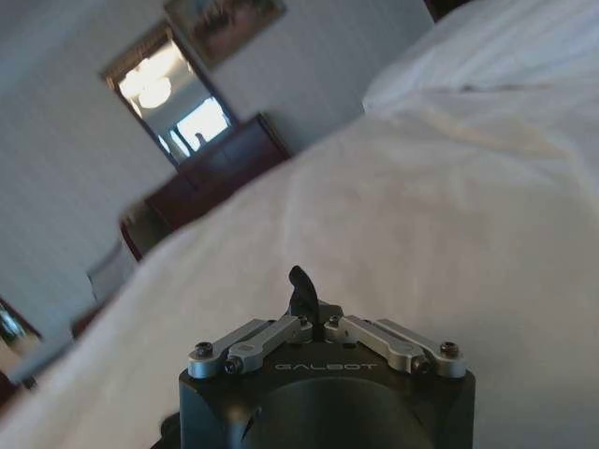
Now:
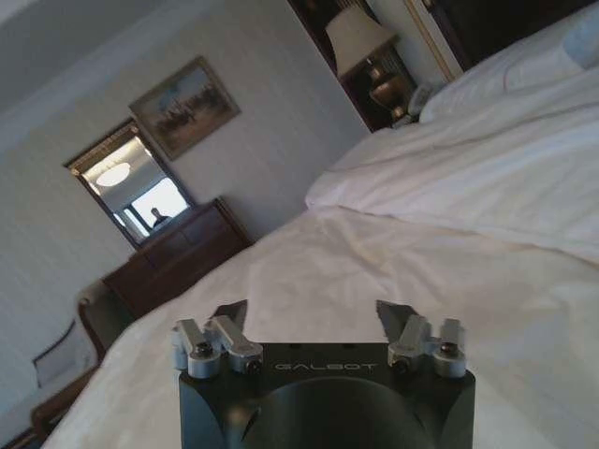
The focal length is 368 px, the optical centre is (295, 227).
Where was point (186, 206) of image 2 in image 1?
[227, 124]
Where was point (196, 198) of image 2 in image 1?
[236, 114]
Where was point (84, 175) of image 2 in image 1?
[120, 85]
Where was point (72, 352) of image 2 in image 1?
[121, 268]
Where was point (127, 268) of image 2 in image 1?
[168, 189]
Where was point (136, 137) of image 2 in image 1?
[171, 43]
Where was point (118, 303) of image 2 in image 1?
[161, 223]
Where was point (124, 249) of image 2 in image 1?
[164, 169]
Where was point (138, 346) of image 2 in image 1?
[161, 265]
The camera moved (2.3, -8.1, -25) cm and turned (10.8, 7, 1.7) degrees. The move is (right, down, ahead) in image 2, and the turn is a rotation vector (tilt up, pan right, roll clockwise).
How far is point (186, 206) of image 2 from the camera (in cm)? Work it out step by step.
In image 1: (227, 124)
Lens distortion: small
Without the rotation = (227, 124) rotated by (-10.8, -7, -1.7) degrees = (180, 197)
Shift in y = 197 - 206 = -9 px, too small to triangulate
Depth: about 343.0 cm
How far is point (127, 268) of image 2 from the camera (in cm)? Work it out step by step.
In image 1: (168, 189)
Lens distortion: small
Without the rotation = (168, 189) rotated by (-10.8, -7, -1.7) degrees = (115, 263)
Shift in x = 115 - 127 = -12 px
Pixels from centre = 115 - 295 = -180 px
Depth = (focal length * move right - pixels from centre * move ahead) / shift = (368 * 2.3 - (-180) * (-25)) / (-12) = (846.4 - 4500) / (-12) = -3653.6 / (-12) = 304.5 cm
